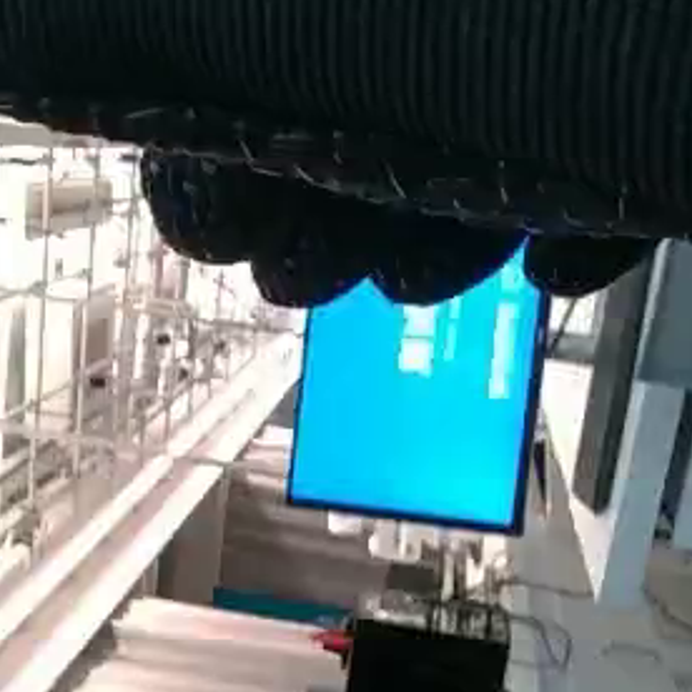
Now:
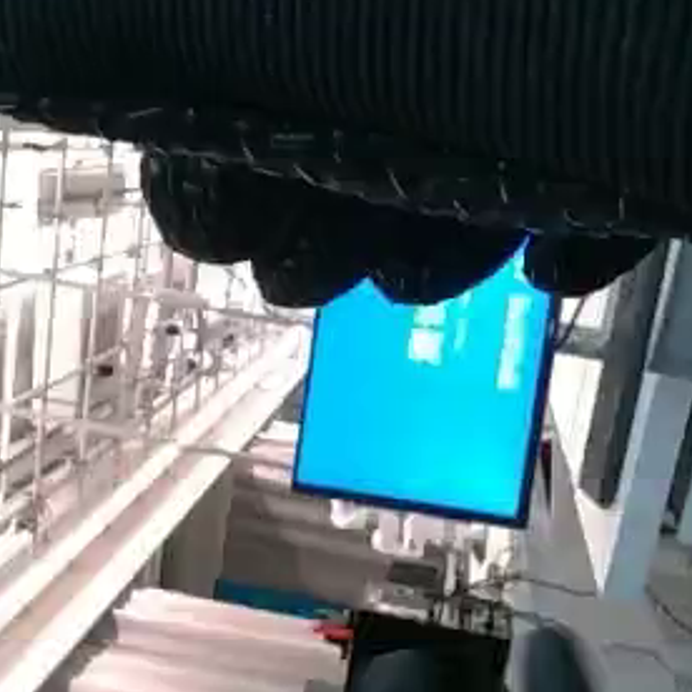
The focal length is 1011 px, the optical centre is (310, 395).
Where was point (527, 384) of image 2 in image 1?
[519, 389]
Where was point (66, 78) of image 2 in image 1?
on the gripper
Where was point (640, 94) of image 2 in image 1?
on the gripper
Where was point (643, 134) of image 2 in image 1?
on the gripper
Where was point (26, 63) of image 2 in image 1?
on the gripper
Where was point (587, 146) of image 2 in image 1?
on the gripper
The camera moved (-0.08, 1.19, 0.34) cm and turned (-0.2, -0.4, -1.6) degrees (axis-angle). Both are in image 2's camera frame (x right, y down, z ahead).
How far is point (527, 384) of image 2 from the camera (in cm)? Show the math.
Same point in image 1: (519, 389)
Lens distortion: small
Corrected for the turn = (519, 389) rotated by (0.2, 0.4, 1.6) degrees = (527, 391)
Shift in y = 391 − 384 = 7 px, too small to triangulate
Depth ≈ 90.6 cm
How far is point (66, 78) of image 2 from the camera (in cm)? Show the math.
Same point in image 1: it moves with the camera, so can't triangulate
Depth ≈ 7.1 cm
